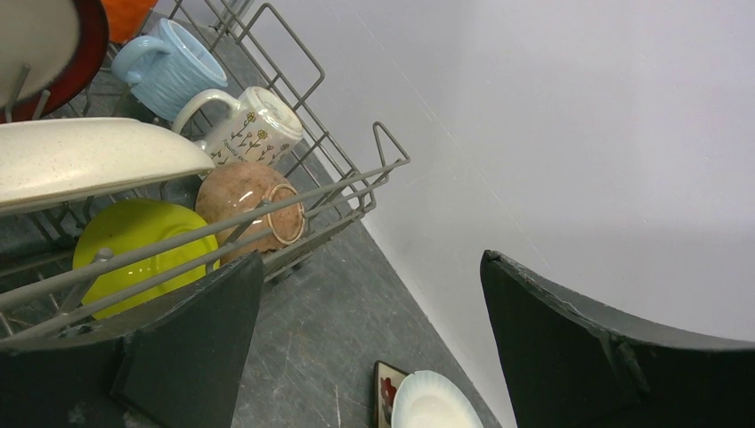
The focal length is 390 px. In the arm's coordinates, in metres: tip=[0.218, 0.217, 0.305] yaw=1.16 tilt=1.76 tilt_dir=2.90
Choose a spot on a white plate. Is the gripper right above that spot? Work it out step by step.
White plate: pixel (71, 160)
Going straight down, the gripper lands: below the picture
Gap right in the picture: about -0.113 m
Gap up in the picture: about 0.040 m
Picture right, in the arm's axes = (cos(yaw), sin(yaw)) = (cos(1.16), sin(1.16)) = (0.399, 0.917)
Picture up, in the arm's axes = (-sin(yaw), cos(yaw)) = (-0.917, 0.399)
Move = gap right * picture right + gap up * picture up = -0.113 * (0.399, 0.917) + 0.040 * (-0.917, 0.399) = (-0.082, -0.088) m
Goal = tip + move = (0.218, 0.217) + (-0.082, -0.088) = (0.136, 0.129) m
Distance to move = sqrt((-0.082)^2 + (-0.088)^2) = 0.120 m
Lined up (within 0.02 m)? 0.120 >= 0.02, so no
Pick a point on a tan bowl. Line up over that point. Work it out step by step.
Tan bowl: pixel (242, 183)
Going straight down, the gripper lands: below the picture
Gap right in the picture: about -0.027 m
Gap up in the picture: about 0.218 m
Picture right, in the arm's axes = (cos(yaw), sin(yaw)) = (cos(1.16), sin(1.16)) = (0.399, 0.917)
Picture up, in the arm's axes = (-sin(yaw), cos(yaw)) = (-0.917, 0.399)
Move = gap right * picture right + gap up * picture up = -0.027 * (0.399, 0.917) + 0.218 * (-0.917, 0.399) = (-0.211, 0.062) m
Goal = tip + move = (0.218, 0.217) + (-0.211, 0.062) = (0.007, 0.279) m
Distance to move = sqrt((-0.211)^2 + 0.062^2) = 0.220 m
Lined up already (within 0.02 m)? 0.220 >= 0.02, so no
